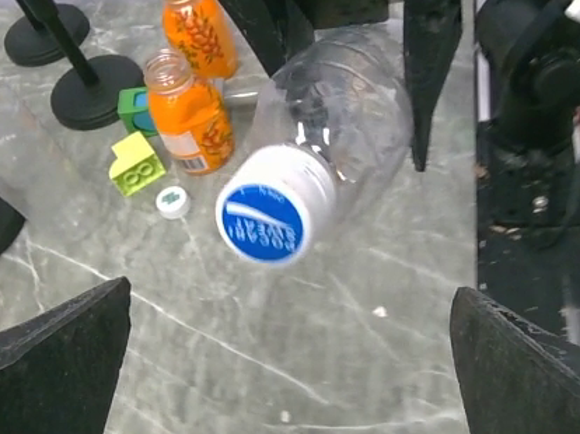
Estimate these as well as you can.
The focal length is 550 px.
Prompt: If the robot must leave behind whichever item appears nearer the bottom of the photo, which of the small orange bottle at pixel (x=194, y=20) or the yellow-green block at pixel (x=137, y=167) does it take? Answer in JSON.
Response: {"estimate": "the small orange bottle"}

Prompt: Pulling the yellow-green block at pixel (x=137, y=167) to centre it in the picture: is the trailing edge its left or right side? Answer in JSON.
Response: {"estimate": "left"}

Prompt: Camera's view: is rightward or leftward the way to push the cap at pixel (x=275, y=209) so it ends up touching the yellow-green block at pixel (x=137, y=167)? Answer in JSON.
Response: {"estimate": "leftward"}

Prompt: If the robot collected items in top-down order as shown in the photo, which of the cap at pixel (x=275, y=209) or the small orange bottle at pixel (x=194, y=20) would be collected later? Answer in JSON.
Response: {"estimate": "the cap"}

